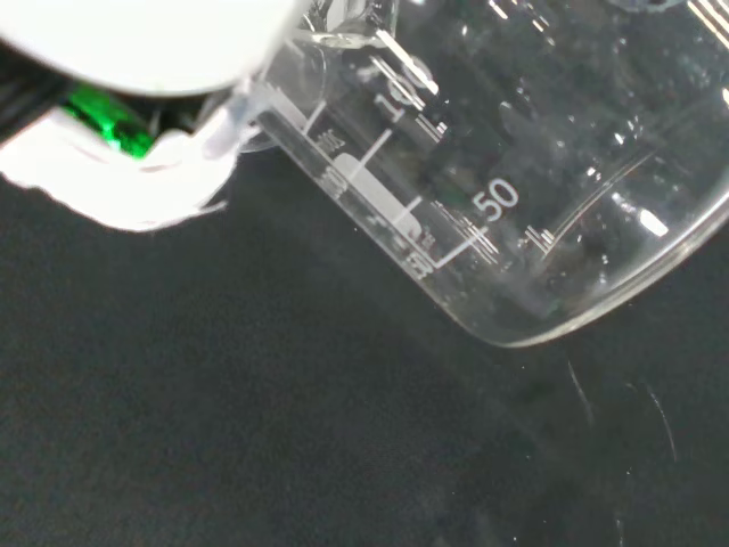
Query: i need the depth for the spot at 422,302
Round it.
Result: The distance between the camera and the spot at 422,302 comes out to 26 centimetres.
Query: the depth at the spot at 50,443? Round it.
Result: The depth of the spot at 50,443 is 23 centimetres.
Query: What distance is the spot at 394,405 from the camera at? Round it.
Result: Measured from the camera, the spot at 394,405 is 26 centimetres away.
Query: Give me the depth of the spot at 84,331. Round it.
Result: Seen from the camera, the spot at 84,331 lies at a depth of 23 centimetres.
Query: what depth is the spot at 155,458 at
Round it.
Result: The camera is separated from the spot at 155,458 by 23 centimetres.
